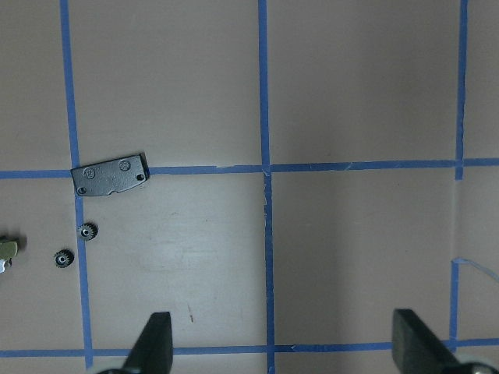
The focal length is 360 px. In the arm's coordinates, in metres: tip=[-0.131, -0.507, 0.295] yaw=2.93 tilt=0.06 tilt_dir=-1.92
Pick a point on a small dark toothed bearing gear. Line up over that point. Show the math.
Small dark toothed bearing gear: at (65, 257)
Going straight down, the gripper lands at: (261, 221)
Error right in the image ≈ -0.250 m
Error up in the image ≈ -0.040 m
Image right, in the arm's axes = (cos(yaw), sin(yaw)) = (cos(2.93), sin(2.93)) = (-0.978, 0.210)
Image up, in the arm's axes = (-sin(yaw), cos(yaw)) = (-0.210, -0.978)
Move = error right · image right + error up · image up = -0.250 · (-0.978, 0.210) + (-0.040) · (-0.210, -0.978) = (0.253, -0.013) m
Goal = tip + move = (-0.131, -0.507) + (0.253, -0.013) = (0.122, -0.520) m
Distance to move = √(0.253² + (-0.013)²) = 0.253 m
Lined up to begin with (within 0.02 m)? 0.253 ≥ 0.02, so no
